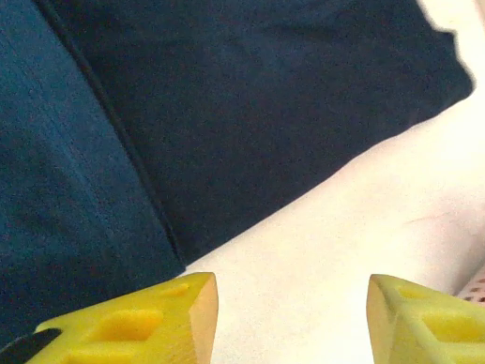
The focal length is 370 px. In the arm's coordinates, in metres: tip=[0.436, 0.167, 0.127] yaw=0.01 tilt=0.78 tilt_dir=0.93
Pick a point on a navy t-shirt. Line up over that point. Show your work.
Navy t-shirt: pixel (226, 75)
Going straight down, the gripper lands at: (185, 249)
Offset right in the image ≈ 0.018 m
Offset up in the image ≈ 0.093 m
Image right, in the arm's axes = (cos(yaw), sin(yaw)) = (cos(0.01), sin(0.01)) = (1.000, 0.010)
Image up, in the arm's axes = (-sin(yaw), cos(yaw)) = (-0.010, 1.000)
Move = offset right × image right + offset up × image up = 0.018 × (1.000, 0.010) + 0.093 × (-0.010, 1.000) = (0.017, 0.093) m
Goal = tip + move = (0.436, 0.167) + (0.017, 0.093) = (0.453, 0.260) m
Distance to move = √(0.017² + 0.093²) = 0.095 m
Lined up before moving (within 0.02 m)? 0.095 ≥ 0.02, so no
